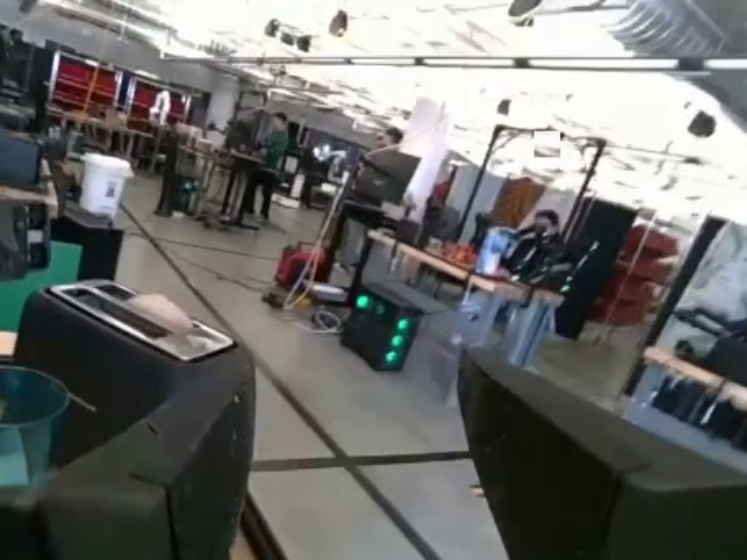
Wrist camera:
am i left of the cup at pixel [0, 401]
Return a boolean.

False

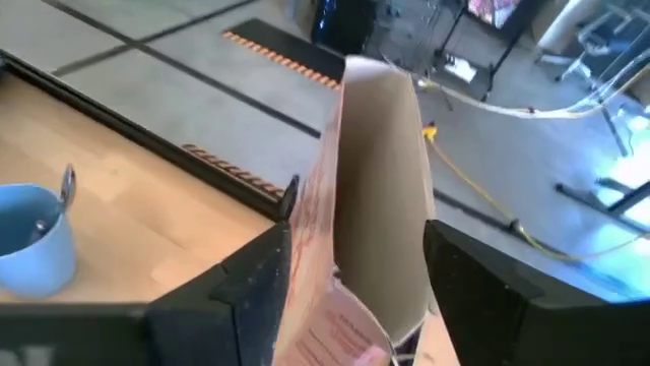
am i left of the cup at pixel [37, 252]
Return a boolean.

False

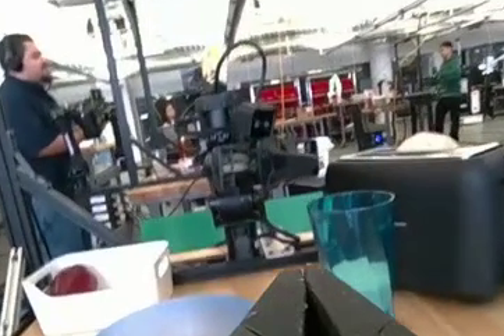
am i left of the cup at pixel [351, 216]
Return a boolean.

True

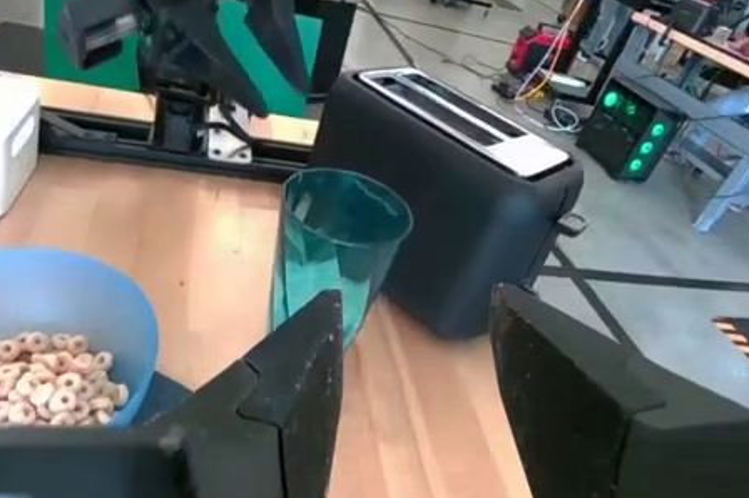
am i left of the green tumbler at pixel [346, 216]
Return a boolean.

False

